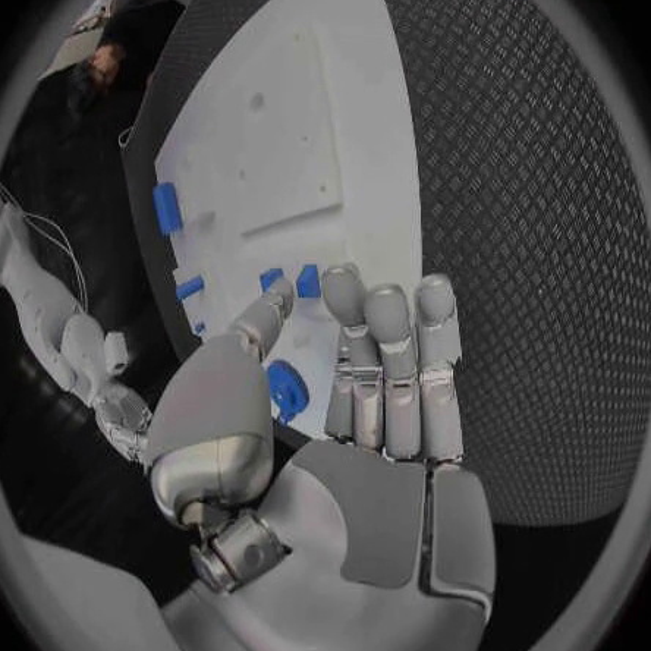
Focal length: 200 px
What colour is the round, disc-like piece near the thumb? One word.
Blue

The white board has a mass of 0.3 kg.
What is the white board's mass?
The white board's mass is 0.3 kg.

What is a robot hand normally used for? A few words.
Grasping and handling objects

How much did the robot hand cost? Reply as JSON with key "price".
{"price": "can't tell from the photo"}

Could you figure out which of the disc at x=285, y=390 and point x=314, y=283 is farther away?
the disc at x=285, y=390

